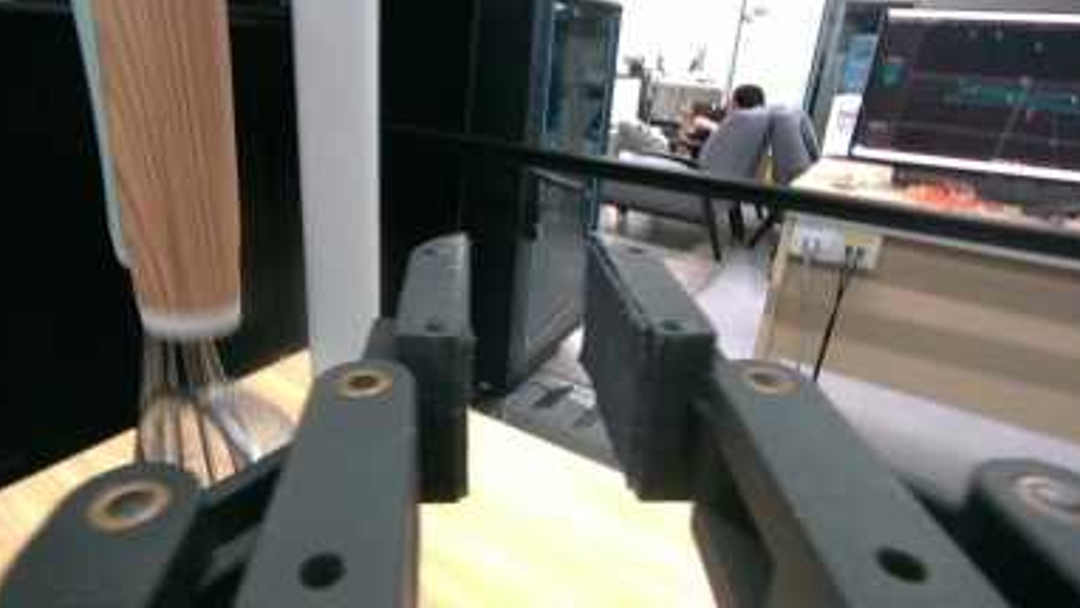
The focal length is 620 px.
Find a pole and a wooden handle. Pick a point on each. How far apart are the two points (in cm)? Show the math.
Pole: at (332, 142), depth ≈ 14.5 cm
Wooden handle: at (162, 128), depth ≈ 10.1 cm
Gap in the image plane ≈ 1.8 cm
Depth gap = 14.5 − 10.1 = 4.4 cm
Distance = √(gap in the image plane² + depth gap²) = √(1.8² + 4.4²) = 4.8 cm
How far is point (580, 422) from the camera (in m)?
1.72
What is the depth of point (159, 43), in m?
0.10
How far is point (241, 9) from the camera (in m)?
1.18
